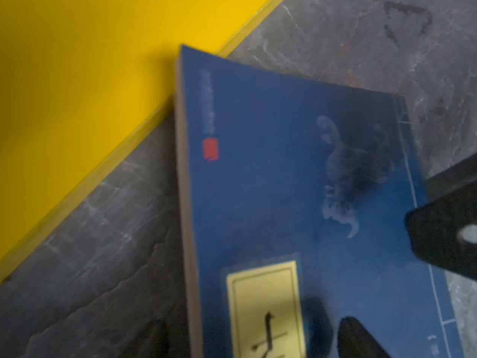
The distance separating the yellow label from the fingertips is 15 millimeters.
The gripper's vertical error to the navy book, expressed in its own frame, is 46 millimeters up.
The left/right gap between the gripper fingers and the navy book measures 22 millimeters to the right.
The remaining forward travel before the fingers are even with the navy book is 32 millimeters.
